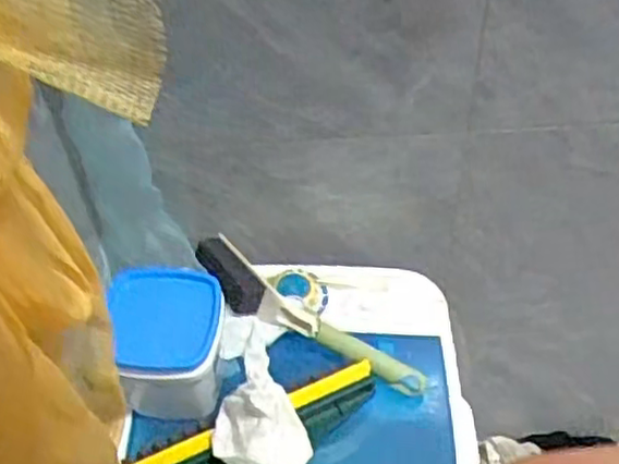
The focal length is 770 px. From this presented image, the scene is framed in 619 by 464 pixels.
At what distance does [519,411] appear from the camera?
1057mm

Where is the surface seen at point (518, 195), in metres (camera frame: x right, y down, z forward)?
(0.218, -0.038, 0.803)

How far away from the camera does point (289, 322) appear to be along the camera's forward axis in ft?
2.364

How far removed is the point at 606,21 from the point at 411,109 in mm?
180

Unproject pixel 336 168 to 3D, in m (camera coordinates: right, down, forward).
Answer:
(0.027, -0.064, 0.768)

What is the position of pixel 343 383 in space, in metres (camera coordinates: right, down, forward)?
(0.029, 0.128, 0.645)

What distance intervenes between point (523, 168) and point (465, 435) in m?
0.271

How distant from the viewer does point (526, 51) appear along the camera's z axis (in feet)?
2.178

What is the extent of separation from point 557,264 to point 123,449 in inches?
20.20

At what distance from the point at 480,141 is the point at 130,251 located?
0.353m

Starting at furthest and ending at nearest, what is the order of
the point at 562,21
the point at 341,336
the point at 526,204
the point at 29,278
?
the point at 526,204 → the point at 341,336 → the point at 562,21 → the point at 29,278

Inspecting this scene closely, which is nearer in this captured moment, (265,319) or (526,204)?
(265,319)

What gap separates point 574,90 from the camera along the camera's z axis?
0.694 metres

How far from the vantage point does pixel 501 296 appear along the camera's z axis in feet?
2.941

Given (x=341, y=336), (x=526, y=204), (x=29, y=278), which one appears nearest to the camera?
(x=29, y=278)

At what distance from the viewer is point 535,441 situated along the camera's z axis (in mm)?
1094

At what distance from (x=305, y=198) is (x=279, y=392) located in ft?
0.830

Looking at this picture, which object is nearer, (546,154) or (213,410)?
(213,410)

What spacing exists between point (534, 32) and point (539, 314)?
0.398m

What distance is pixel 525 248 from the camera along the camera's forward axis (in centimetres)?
85.6

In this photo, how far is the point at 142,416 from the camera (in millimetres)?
673

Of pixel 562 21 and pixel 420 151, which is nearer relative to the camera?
pixel 562 21

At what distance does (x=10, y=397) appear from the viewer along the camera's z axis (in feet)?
1.006
